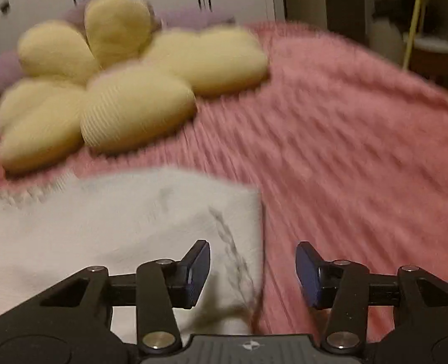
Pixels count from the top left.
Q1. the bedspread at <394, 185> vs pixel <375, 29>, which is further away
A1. Pixel <375, 29>, it's more distant.

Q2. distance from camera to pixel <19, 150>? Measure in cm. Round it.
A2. 36 cm or so.

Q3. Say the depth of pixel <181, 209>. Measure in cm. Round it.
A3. Approximately 23 cm.

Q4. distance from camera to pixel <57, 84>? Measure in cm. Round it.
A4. Close to 51 cm.

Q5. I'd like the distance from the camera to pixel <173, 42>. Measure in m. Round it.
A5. The camera is 0.64 m from pixel <173, 42>.

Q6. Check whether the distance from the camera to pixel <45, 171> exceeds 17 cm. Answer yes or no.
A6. Yes.

